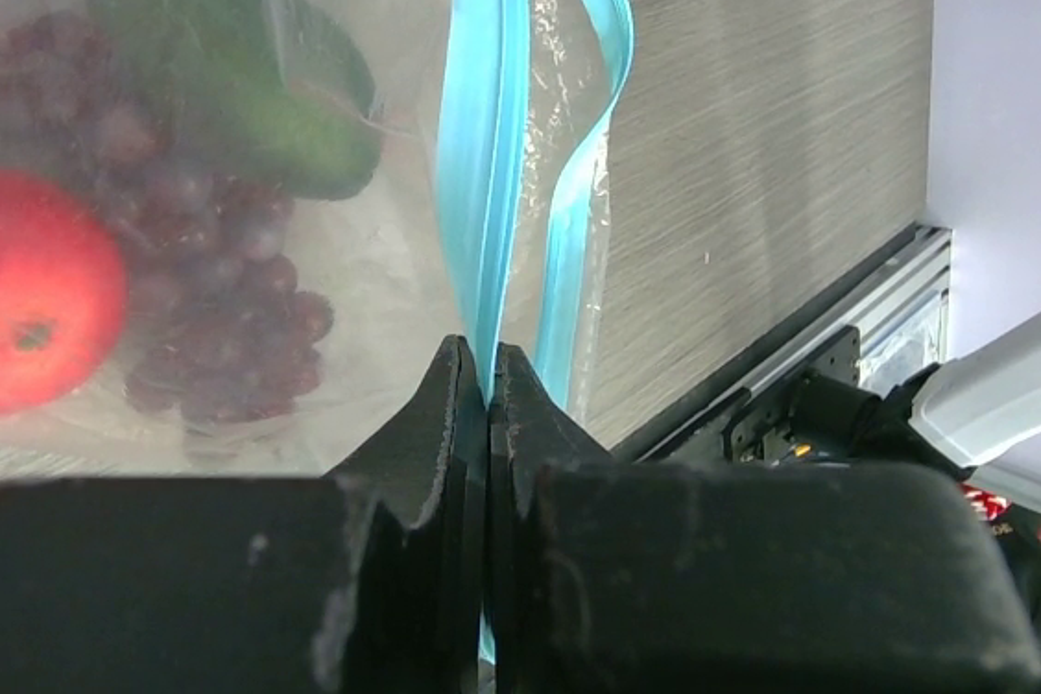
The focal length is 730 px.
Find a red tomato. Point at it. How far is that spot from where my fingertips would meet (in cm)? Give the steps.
Where the fingertips would meet: pixel (483, 351), depth: about 14.9 cm
Red tomato: pixel (10, 292), depth: about 24.8 cm
Forward = object depth - fingertip depth = 24.8 - 14.9 = 9.9 cm
Right of the fingertips: about -16.6 cm
Down from the fingertips: about -0.8 cm
Distance = sqrt(forward^2 + right^2 + down^2) = sqrt(9.9^2 + (-16.6)^2 + (-0.8)^2) = 19.3 cm
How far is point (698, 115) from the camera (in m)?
0.486
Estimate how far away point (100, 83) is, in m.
0.278
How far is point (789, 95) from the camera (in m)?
0.548
